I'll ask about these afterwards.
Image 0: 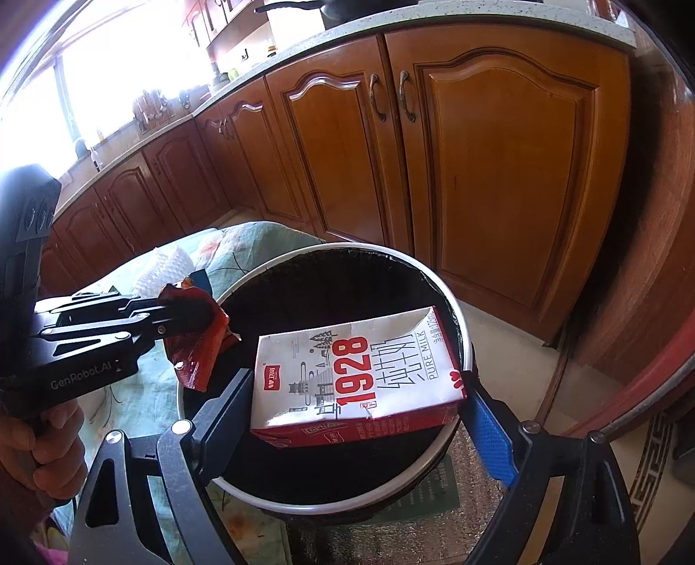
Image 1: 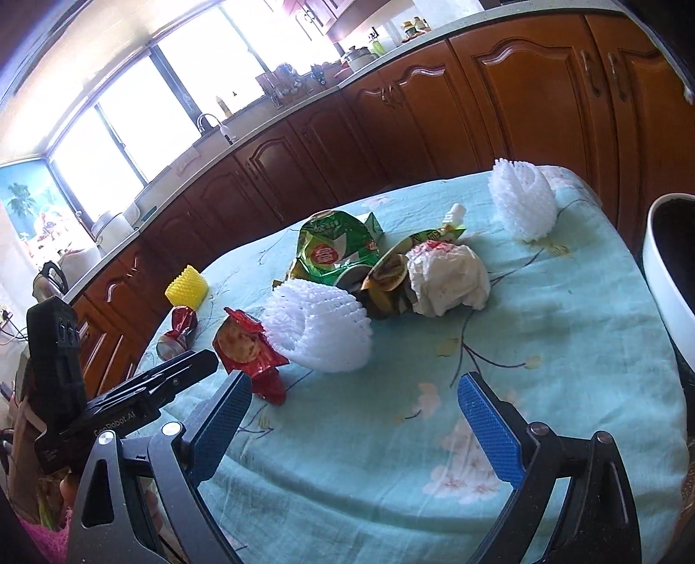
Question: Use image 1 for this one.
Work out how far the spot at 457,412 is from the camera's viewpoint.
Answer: 14 centimeters

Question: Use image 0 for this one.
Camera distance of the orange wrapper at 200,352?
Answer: 15 centimeters

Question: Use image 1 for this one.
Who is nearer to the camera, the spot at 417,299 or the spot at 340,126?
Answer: The spot at 417,299

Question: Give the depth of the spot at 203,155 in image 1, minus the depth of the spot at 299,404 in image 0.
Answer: 138 centimeters

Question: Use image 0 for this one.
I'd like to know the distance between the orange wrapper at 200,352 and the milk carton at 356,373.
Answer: 11 centimeters

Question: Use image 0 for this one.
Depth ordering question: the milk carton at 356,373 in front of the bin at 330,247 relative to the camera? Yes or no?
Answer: Yes

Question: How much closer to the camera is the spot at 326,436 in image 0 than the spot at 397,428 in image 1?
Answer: 5 centimeters

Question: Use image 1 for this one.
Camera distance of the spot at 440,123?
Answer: 83 centimeters

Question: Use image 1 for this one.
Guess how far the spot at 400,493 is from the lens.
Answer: 11 centimeters

